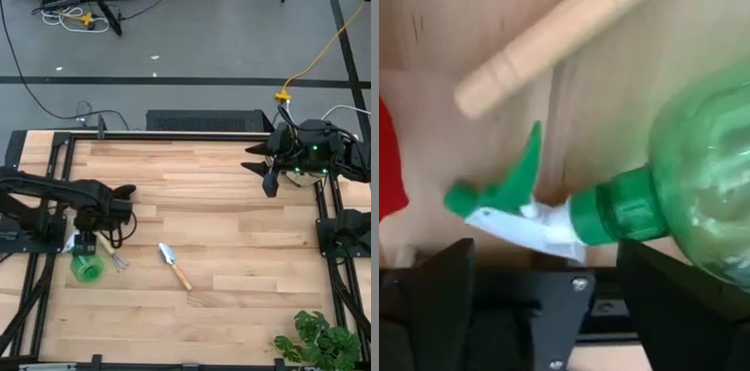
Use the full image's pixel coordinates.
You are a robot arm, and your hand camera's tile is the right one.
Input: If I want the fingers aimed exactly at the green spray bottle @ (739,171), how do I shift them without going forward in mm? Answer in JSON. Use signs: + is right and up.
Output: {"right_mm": 65, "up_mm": 24}
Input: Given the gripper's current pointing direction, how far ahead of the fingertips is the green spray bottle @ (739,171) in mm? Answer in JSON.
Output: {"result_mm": 16}
